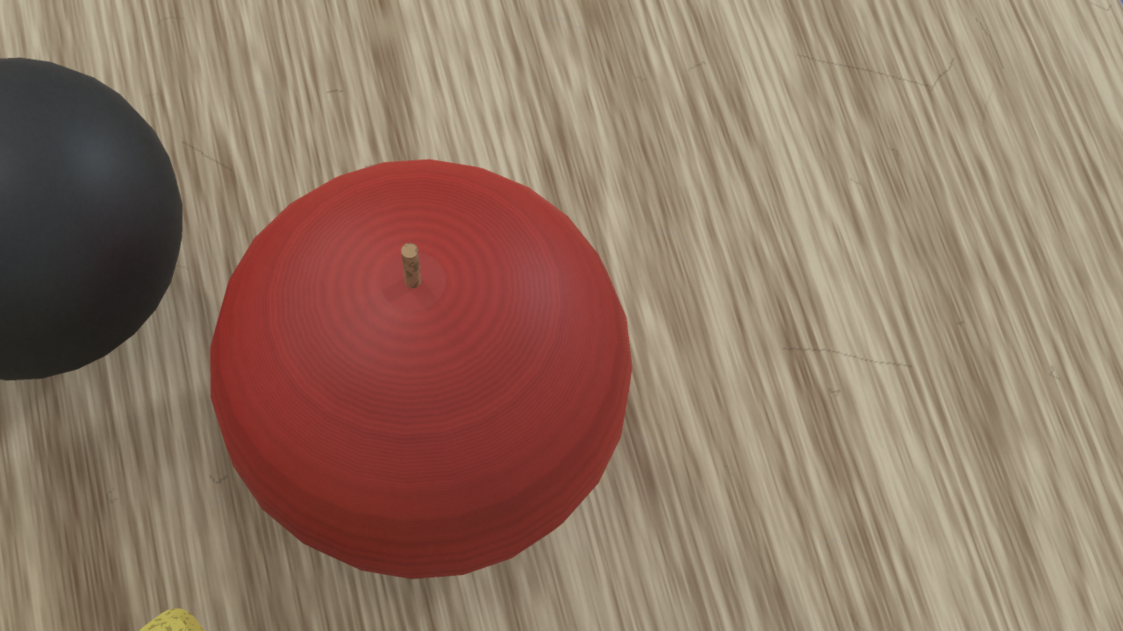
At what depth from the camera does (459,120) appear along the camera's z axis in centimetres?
38.4

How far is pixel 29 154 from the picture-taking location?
314mm

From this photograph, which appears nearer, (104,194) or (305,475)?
(305,475)

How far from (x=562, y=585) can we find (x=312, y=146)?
103 mm

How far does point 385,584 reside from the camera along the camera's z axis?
0.34m

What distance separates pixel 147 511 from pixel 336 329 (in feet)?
0.24

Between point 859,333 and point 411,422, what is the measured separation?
0.11 m

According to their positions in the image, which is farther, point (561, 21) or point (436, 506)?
point (561, 21)

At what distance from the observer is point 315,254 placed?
0.985ft

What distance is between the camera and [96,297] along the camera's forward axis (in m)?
0.32

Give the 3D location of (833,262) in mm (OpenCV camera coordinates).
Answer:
(53, -10, 372)

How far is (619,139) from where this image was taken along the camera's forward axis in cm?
38.3

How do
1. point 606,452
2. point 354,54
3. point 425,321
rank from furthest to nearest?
point 354,54 → point 606,452 → point 425,321

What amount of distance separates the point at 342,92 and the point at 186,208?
0.04 metres

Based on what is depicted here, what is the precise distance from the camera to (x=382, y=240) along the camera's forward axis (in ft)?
0.98

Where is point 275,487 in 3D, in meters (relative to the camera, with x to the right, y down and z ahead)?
(-0.045, 0.027, 0.304)

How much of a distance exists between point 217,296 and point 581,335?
0.09 meters

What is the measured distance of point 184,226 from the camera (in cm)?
37.2

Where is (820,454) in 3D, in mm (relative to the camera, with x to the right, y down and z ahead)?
(48, 26, 354)

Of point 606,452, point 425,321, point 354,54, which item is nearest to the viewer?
point 425,321

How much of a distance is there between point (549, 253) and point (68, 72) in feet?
0.31

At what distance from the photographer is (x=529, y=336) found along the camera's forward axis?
0.30m

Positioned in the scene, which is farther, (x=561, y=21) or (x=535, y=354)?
(x=561, y=21)
